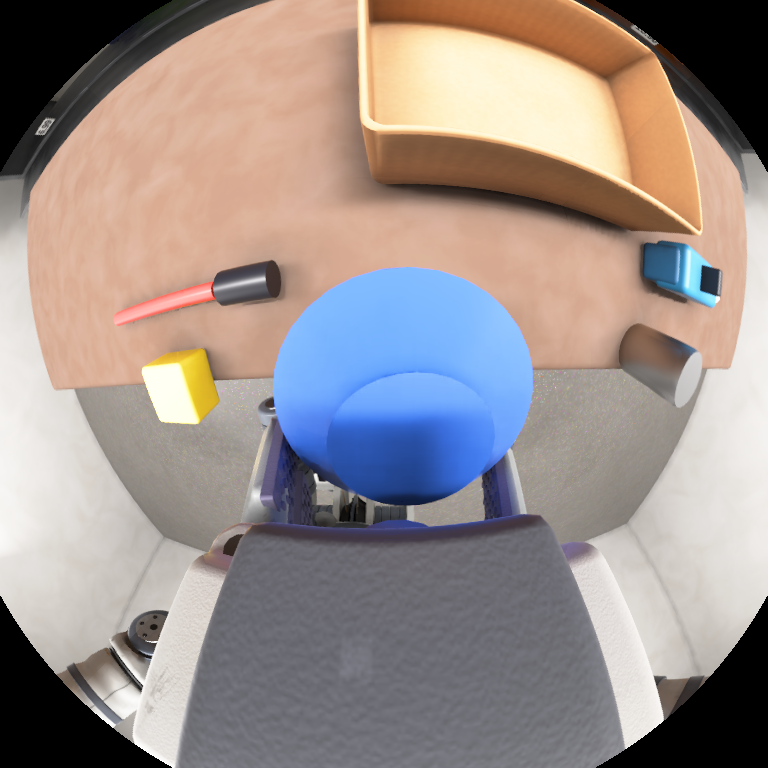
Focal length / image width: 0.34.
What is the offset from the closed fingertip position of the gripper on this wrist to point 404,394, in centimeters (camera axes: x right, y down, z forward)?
(0.0, -1.0, -8.6)

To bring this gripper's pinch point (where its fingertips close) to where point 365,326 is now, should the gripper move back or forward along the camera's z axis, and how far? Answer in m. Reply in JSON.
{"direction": "back", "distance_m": 0.081}

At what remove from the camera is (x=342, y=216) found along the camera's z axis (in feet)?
0.544

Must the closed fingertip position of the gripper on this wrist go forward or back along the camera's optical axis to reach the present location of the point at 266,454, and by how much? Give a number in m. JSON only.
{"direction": "back", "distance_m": 0.065}

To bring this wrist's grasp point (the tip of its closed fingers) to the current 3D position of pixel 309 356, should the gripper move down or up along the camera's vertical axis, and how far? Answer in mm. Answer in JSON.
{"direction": "up", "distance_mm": 17}

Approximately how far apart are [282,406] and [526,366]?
0.205 feet

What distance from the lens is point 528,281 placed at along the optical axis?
183 mm

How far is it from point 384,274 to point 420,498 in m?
0.051

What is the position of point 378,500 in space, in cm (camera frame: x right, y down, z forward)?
(-0.1, 2.8, 5.9)

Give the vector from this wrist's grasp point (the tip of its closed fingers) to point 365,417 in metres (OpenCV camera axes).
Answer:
(-0.007, -0.005, -0.084)

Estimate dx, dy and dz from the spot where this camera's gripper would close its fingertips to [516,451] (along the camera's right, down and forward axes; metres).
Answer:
(0.717, 0.356, 1.149)

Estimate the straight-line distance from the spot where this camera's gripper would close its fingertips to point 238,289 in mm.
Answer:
130

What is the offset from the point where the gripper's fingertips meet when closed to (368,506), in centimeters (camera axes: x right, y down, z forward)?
(-3.4, 23.0, 35.0)

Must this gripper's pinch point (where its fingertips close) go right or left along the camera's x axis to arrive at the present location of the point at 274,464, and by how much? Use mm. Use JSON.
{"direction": "left", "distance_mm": 33}

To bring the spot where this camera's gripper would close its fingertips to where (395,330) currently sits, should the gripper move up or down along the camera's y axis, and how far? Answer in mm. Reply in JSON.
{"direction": "up", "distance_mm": 22}

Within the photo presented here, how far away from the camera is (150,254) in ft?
0.542

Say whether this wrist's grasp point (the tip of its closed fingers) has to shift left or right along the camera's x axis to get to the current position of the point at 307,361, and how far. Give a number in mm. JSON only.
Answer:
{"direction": "left", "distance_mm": 20}

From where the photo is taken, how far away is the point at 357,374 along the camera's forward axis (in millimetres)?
50

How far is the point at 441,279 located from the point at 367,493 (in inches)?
1.98

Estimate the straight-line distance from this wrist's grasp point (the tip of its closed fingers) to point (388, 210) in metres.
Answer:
0.141
